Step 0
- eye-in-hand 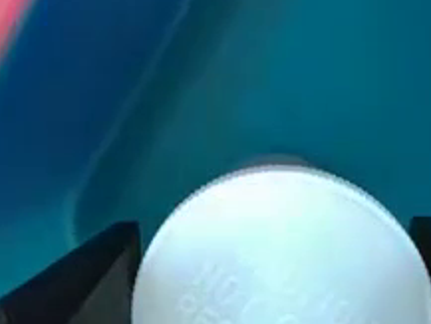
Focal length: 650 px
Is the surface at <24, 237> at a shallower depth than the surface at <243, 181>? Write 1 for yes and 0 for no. 0
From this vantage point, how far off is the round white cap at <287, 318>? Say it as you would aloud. Nine centimetres
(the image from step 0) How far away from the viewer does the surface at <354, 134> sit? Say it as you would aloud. Sixteen centimetres
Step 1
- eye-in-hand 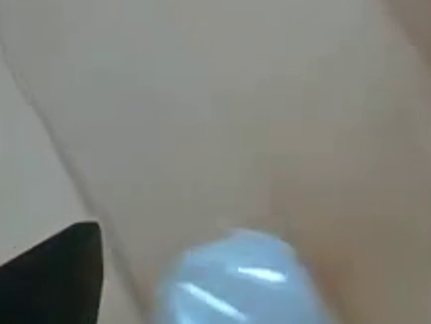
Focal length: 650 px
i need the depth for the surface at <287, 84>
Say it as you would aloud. Seventeen centimetres
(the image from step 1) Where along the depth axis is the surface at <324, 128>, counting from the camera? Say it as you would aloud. Seventeen centimetres
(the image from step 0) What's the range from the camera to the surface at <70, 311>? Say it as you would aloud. Seven centimetres
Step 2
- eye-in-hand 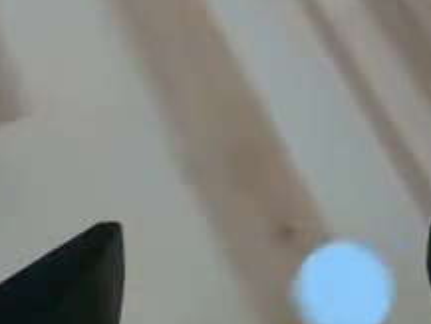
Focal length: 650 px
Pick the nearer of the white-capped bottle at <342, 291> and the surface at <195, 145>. The white-capped bottle at <342, 291>
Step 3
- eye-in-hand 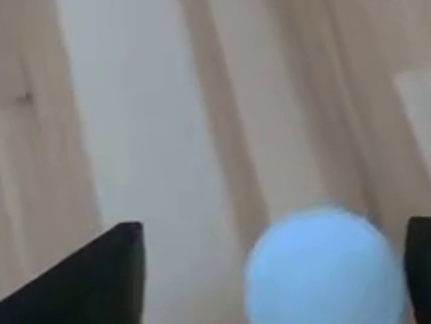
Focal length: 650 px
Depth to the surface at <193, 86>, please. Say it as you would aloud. Nineteen centimetres
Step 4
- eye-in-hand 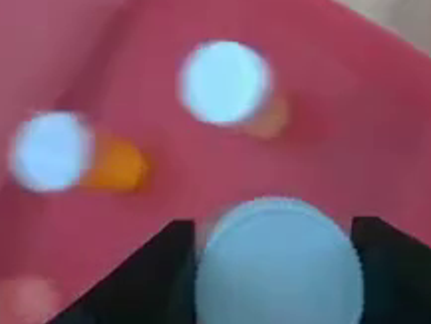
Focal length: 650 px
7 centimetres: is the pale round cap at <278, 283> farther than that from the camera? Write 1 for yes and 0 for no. 1
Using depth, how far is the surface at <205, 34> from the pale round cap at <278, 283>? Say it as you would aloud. Nineteen centimetres
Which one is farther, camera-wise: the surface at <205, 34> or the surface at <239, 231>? The surface at <205, 34>
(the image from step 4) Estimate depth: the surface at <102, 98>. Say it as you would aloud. Twenty-eight centimetres
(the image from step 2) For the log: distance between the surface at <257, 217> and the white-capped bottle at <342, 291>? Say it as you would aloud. Eight centimetres
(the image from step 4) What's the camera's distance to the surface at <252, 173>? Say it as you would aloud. Twenty-six centimetres
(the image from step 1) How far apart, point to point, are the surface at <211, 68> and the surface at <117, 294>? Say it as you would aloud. Six centimetres
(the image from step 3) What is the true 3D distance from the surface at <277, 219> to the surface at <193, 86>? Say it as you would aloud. Five centimetres
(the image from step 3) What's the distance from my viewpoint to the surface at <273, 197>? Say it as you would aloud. Seventeen centimetres
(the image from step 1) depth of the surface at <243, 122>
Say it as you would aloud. Seventeen centimetres
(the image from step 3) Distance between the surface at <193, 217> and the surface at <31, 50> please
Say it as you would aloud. Seven centimetres
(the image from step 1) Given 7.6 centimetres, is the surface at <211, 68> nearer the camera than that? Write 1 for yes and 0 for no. 0
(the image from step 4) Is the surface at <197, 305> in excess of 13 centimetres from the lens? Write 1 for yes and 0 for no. 0
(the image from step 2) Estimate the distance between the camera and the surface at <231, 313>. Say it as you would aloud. Twenty-four centimetres
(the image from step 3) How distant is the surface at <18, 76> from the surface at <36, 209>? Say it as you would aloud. Four centimetres
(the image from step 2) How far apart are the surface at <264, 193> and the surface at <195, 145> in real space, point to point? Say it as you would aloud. Four centimetres
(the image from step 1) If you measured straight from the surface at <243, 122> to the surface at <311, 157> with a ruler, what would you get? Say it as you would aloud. Two centimetres
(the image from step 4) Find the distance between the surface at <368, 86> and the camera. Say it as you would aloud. Twenty-five centimetres
